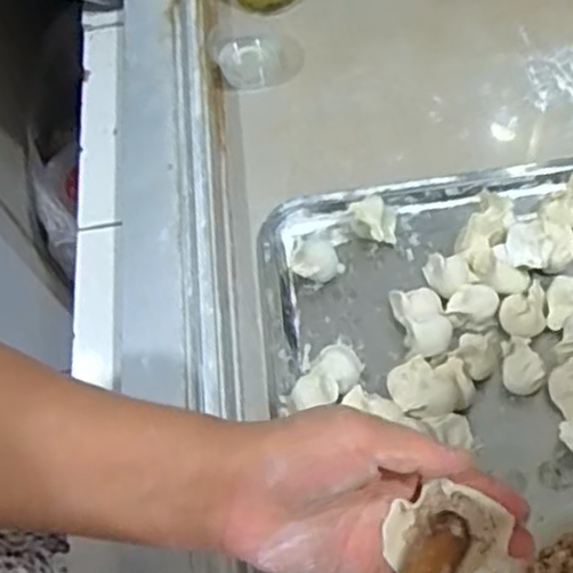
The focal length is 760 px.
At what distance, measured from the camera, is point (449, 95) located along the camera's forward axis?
71.3cm

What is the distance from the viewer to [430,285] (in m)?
0.606

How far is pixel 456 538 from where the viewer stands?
0.359 m

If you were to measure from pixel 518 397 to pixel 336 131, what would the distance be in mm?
303

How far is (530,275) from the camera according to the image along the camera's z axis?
0.585 meters

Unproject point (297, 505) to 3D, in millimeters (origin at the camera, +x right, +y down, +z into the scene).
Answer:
(6, 95, 328)

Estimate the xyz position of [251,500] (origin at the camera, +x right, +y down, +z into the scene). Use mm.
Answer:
(-14, 93, 329)

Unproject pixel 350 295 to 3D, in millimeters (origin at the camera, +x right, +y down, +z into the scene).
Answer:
(56, 8, 627)

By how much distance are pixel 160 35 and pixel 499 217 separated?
1.167 ft

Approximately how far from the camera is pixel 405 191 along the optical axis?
2.136 feet

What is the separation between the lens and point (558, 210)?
608 mm

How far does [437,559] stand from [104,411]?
0.558ft

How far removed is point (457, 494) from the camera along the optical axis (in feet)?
1.201

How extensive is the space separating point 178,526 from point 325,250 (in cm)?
32.6

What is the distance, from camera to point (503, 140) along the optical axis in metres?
0.688

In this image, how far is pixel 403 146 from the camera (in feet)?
2.252
